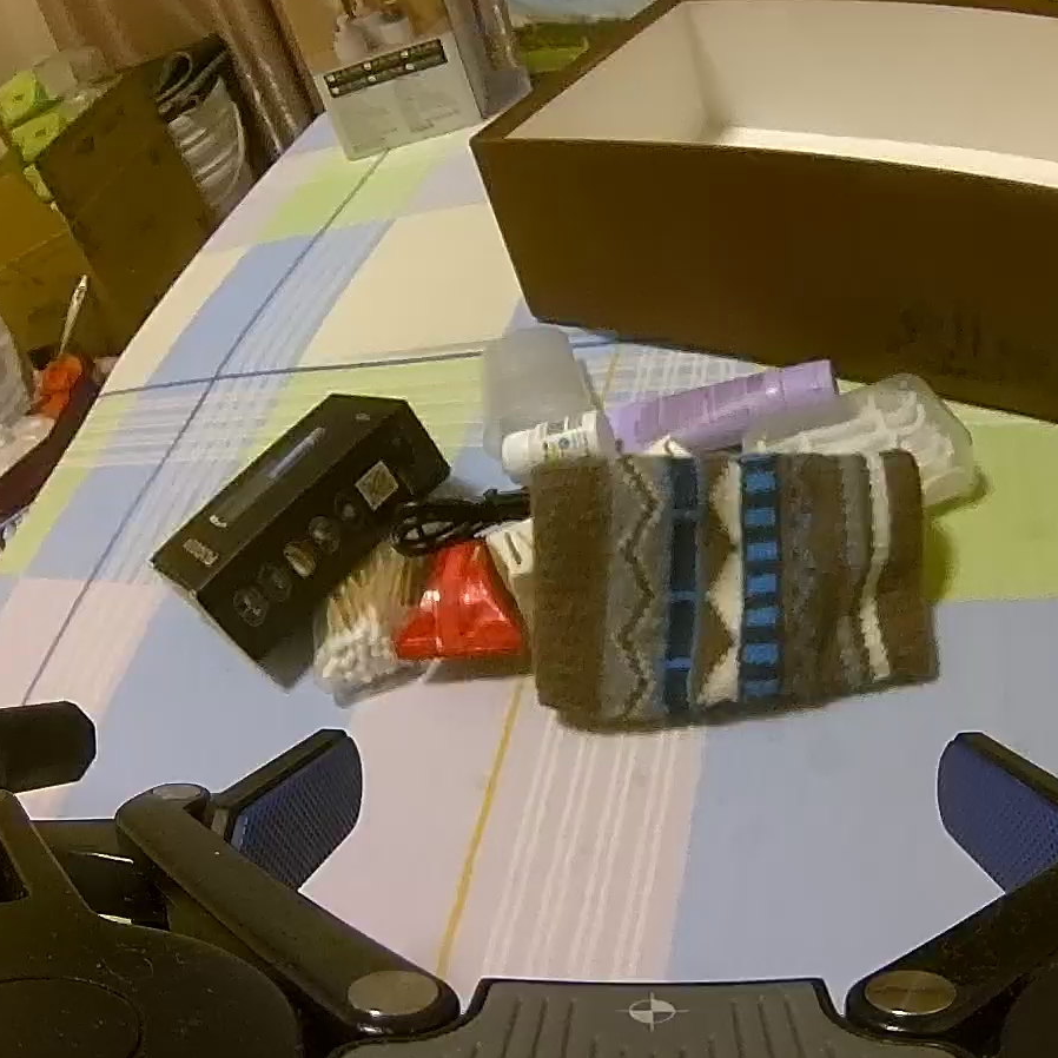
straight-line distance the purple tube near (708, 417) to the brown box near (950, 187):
147 mm
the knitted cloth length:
136 mm
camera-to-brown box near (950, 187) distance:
305 mm
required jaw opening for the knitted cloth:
88 mm
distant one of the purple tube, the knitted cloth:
The purple tube
